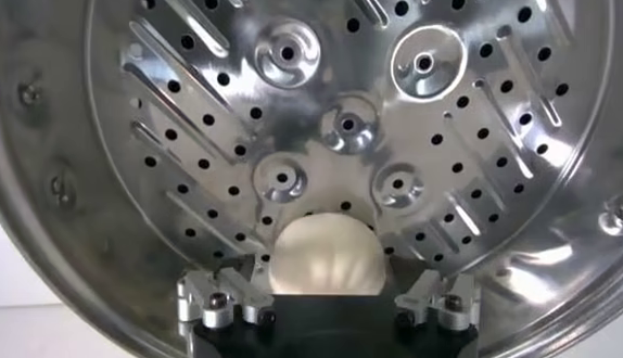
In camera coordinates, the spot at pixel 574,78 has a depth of 19.4 centimeters.
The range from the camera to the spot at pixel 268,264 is 25.7 centimeters.
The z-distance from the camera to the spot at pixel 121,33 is 17.5 centimeters.
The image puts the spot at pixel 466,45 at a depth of 18.4 centimeters.
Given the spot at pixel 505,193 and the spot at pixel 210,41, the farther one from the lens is the spot at pixel 505,193.
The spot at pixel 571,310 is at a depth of 17.9 centimeters.
